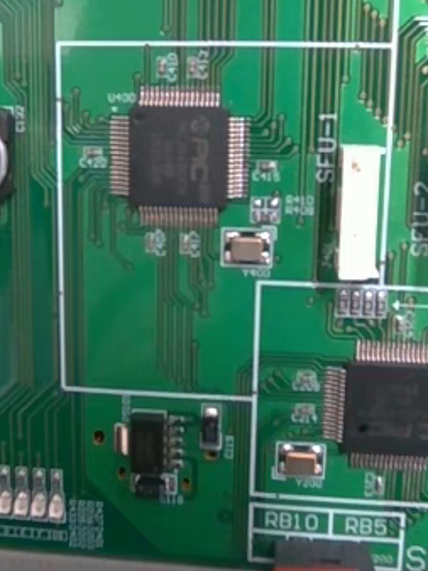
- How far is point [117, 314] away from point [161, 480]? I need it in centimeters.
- Close to 1.9 cm.
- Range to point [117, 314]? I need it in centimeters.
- 7.0 cm, roughly.
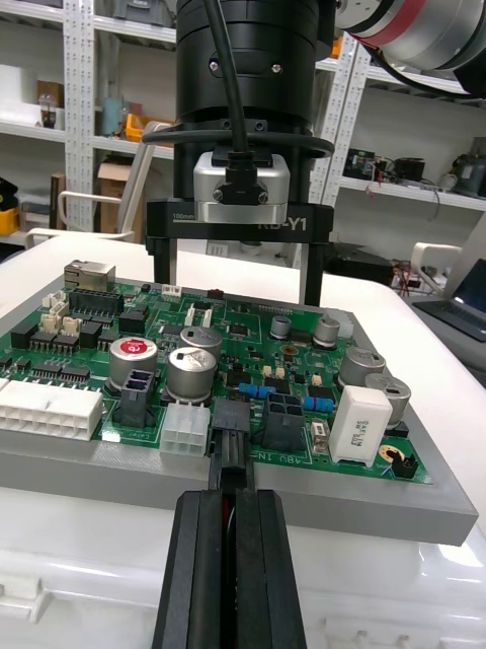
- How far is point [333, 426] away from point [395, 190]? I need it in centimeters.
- Close to 259.6 cm.
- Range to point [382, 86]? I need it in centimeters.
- 245.4 cm, roughly.
